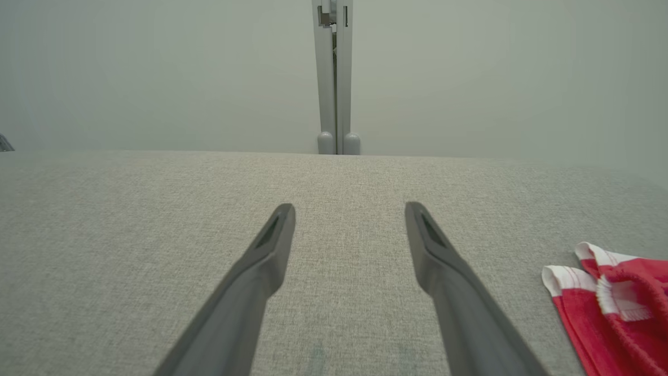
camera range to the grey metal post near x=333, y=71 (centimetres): 60.9
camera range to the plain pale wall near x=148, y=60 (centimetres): 62.7
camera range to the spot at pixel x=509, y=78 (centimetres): 55.9
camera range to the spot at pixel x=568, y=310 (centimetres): 16.7
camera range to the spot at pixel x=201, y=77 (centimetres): 63.9
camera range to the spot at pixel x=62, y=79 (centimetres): 67.1
